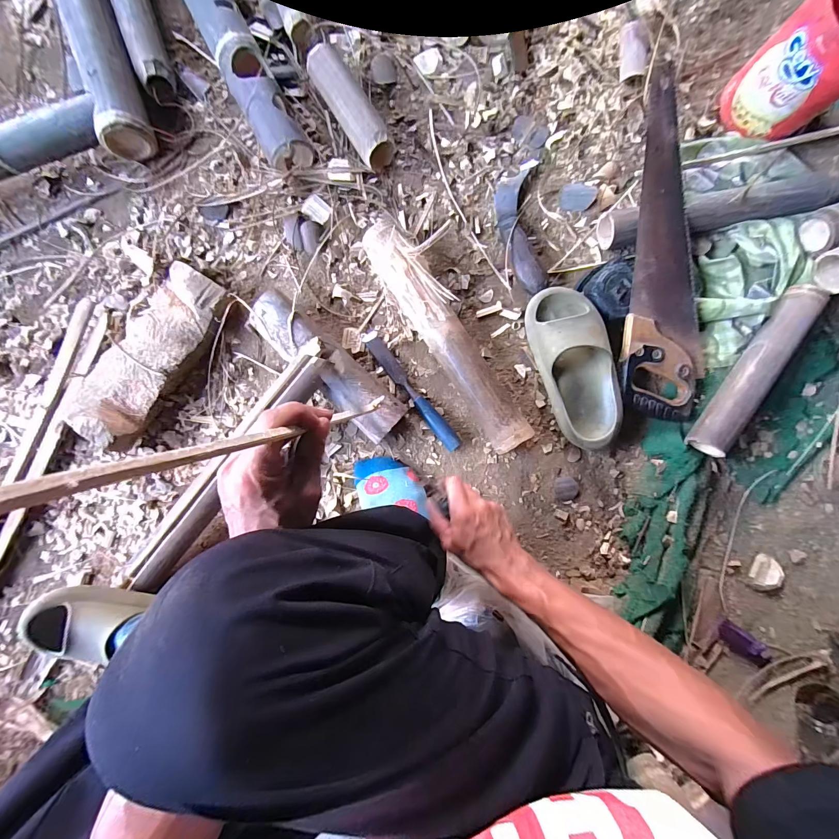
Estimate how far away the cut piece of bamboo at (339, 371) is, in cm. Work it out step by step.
Opposite edges: (256, 299), (393, 427)
Real size across the line of sight: about 29.0 cm
Size in pixels = sqrt((393 - 256)^2 + (427 - 299)^2) = 187 px
Focal length: about 360 px
Distance = focal length * real size / size in pixels = 360 * 29.0 / 187 = 55.8 cm
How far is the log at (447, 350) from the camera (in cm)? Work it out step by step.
Opposite edges: (376, 221), (511, 451)
Real size across the line of sight: about 41.5 cm
Size in pixels = sqrt((511 - 376)^2 + (451 - 221)^2) = 267 px
Distance = focal length * real size / size in pixels = 360 * 41.5 / 267 = 56.0 cm
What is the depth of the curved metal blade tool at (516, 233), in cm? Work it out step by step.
Opposite edges: (516, 173), (531, 296)
Real size across the line of sight: about 19.9 cm
Size in pixels = sqrt((531 - 516)^2 + (296 - 173)^2) = 124 px
Distance = focal length * real size / size in pixels = 360 * 19.9 / 124 = 57.8 cm
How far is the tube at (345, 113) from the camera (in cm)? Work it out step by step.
Opposite edges: (312, 48), (389, 166)
Real size across the line of sight: about 22.4 cm
Size in pixels = sqrt((389 - 312)^2 + (166 - 48)^2) = 141 px
Distance = focal length * real size / size in pixels = 360 * 22.4 / 141 = 57.2 cm
